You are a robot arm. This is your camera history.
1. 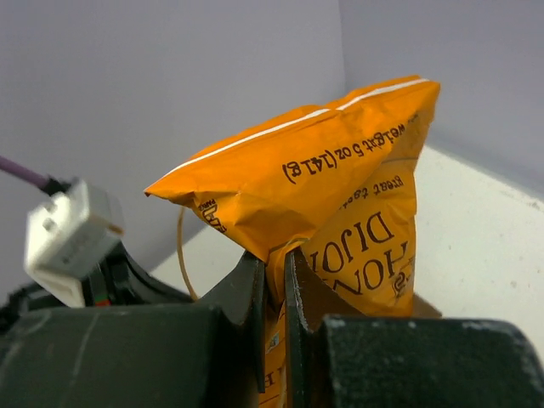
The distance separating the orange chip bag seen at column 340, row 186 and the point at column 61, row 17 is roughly 45.2 cm.
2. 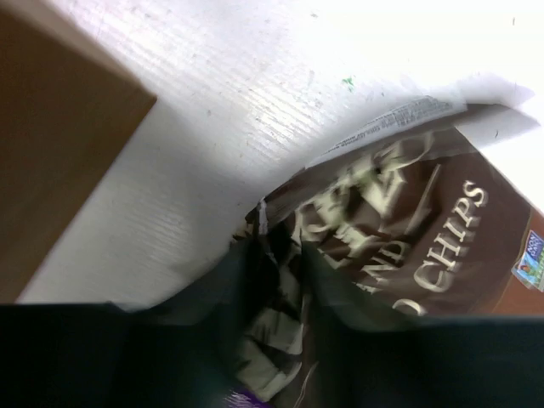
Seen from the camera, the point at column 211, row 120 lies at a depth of 15.1 cm.
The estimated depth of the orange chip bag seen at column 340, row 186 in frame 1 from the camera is 12.5 cm.
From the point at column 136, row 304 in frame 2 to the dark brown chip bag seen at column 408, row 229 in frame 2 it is 13.7 cm.
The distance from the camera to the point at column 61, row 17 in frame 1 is 39.8 cm.
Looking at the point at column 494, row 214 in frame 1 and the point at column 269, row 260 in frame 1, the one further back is the point at column 494, row 214 in frame 1.
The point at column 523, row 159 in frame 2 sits 18.2 cm from the camera.
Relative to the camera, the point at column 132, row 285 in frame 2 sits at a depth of 16.1 cm.
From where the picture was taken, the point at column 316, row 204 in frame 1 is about 11.9 cm away.
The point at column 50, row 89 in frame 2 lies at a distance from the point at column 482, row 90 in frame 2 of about 20.1 cm.
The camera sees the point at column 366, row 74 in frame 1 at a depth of 71.6 cm.
